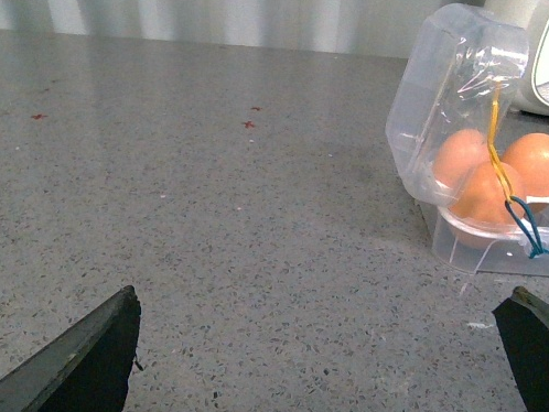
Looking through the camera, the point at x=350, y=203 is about 0.327 m away.
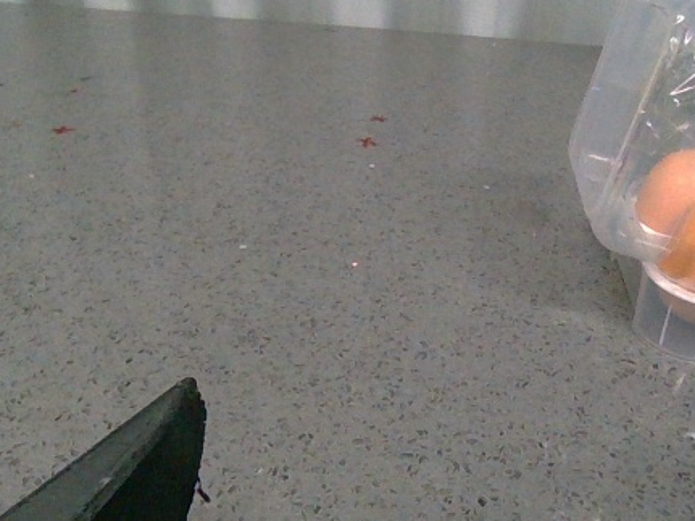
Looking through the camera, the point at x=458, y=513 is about 0.196 m away.
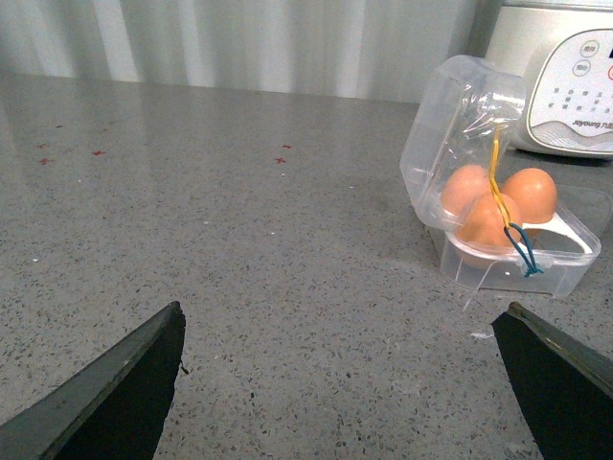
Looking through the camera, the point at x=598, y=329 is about 0.241 m away.
